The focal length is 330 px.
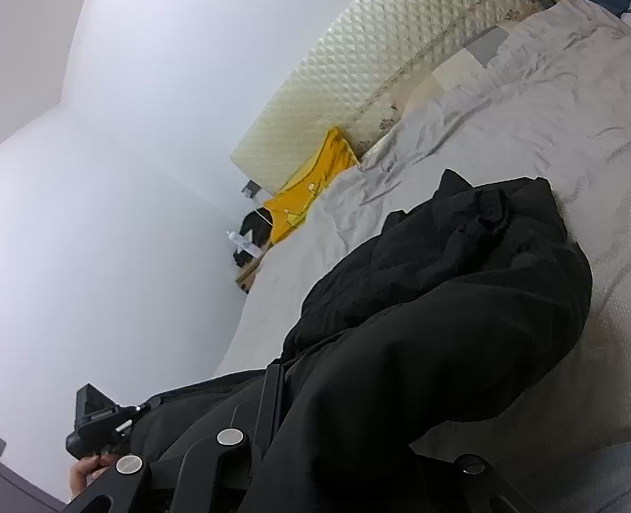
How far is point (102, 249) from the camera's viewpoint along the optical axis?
1.538 meters

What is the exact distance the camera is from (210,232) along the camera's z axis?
2.094 metres

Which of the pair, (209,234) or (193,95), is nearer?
(193,95)

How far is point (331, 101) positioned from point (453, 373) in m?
1.540

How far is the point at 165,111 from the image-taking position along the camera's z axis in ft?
5.688

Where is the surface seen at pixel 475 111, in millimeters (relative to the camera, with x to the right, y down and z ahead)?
(432, -397, 744)

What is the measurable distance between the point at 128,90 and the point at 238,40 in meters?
0.846

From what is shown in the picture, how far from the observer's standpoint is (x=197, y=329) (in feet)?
5.624

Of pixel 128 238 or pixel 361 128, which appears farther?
pixel 128 238

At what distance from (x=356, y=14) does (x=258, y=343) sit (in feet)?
4.530

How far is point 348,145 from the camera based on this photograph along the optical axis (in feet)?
4.761

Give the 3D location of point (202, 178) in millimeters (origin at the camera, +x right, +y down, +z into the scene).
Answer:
(-746, -539, 2066)

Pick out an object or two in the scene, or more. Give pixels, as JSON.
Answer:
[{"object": "coat", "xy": [446, 308]}]

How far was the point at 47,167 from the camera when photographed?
146.9 cm

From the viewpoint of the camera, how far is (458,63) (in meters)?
0.905

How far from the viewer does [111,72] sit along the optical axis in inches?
60.83

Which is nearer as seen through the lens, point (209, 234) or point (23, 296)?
point (23, 296)

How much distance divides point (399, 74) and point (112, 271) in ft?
5.649
